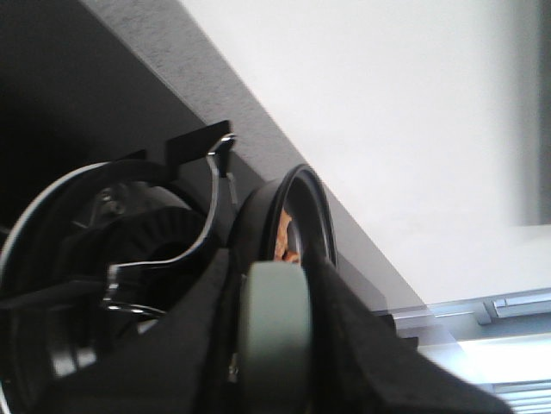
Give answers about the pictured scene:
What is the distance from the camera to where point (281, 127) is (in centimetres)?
53.0

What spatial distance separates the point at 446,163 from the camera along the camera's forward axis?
59.0 cm

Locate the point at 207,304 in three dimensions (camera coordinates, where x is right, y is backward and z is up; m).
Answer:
(-0.015, -0.090, -0.025)

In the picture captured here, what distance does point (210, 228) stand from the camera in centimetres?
23.6

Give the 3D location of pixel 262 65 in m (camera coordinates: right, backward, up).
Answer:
(-0.015, -0.445, 0.129)

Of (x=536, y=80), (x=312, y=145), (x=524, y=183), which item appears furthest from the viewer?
(x=524, y=183)

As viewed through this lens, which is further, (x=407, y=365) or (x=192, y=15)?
(x=192, y=15)

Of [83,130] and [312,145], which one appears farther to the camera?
[312,145]

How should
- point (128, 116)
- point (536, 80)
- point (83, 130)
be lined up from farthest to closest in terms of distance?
point (536, 80) → point (128, 116) → point (83, 130)

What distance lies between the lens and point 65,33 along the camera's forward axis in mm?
261

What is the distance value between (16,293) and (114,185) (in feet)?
0.307

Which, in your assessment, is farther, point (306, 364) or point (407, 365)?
point (306, 364)

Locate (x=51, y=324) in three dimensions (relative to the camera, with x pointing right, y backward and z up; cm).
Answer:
(-9.9, -18.7, -6.0)

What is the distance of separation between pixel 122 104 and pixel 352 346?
26.1 centimetres

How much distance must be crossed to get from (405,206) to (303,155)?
22.1 cm

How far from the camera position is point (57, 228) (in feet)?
0.652

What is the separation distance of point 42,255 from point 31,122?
0.257 feet

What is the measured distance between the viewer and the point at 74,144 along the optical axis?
24.5 centimetres

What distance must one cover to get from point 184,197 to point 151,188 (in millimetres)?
29

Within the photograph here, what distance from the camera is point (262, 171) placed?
0.467m

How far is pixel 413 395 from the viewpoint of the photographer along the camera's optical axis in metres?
0.061

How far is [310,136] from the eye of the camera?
543mm
